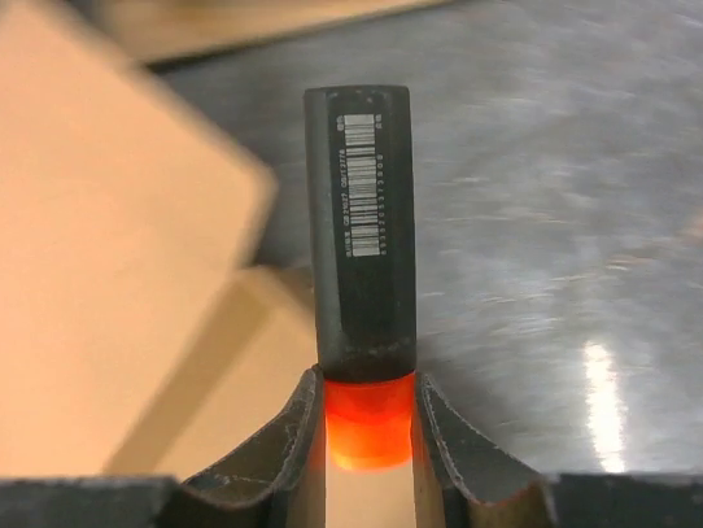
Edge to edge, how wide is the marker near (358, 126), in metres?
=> It measures about 0.026 m.
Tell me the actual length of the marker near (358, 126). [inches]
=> around 3.8 in
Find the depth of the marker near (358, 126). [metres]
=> That's 0.118 m.
